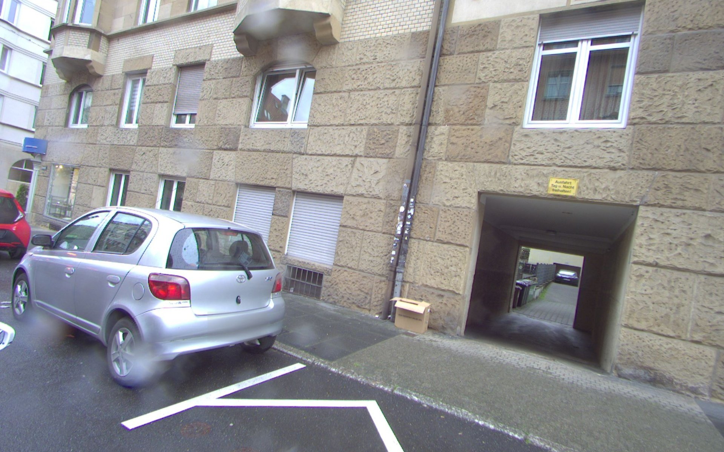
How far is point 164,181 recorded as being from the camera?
36.3ft

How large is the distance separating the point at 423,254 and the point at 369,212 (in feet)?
4.46

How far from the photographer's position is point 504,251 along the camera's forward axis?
12035mm

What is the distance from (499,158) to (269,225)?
5243 millimetres

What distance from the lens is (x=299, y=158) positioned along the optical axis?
8.21 meters

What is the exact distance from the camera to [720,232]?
15.2 ft

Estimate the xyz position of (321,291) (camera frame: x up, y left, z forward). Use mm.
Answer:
(-1102, 858, 7655)

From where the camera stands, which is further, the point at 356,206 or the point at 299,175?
the point at 299,175

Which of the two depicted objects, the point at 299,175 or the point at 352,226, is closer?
the point at 352,226

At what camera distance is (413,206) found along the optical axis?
668 cm

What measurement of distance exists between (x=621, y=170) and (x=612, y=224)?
2.63 meters

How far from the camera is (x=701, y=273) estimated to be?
15.4 feet

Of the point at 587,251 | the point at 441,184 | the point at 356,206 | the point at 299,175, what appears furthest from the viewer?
the point at 587,251

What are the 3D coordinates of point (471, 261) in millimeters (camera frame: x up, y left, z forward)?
(-423, -1865, 6423)

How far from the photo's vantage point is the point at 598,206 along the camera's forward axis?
5.81 m

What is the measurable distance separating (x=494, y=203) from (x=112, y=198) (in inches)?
484

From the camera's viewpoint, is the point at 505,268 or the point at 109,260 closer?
the point at 109,260

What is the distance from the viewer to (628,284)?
519 cm

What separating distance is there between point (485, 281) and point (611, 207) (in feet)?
16.0

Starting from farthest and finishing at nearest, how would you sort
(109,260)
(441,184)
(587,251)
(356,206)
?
(587,251) > (356,206) > (441,184) > (109,260)

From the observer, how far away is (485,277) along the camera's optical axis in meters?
10.2

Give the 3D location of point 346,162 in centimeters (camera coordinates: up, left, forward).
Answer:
(144, 34, 755)

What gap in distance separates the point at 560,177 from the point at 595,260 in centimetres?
937
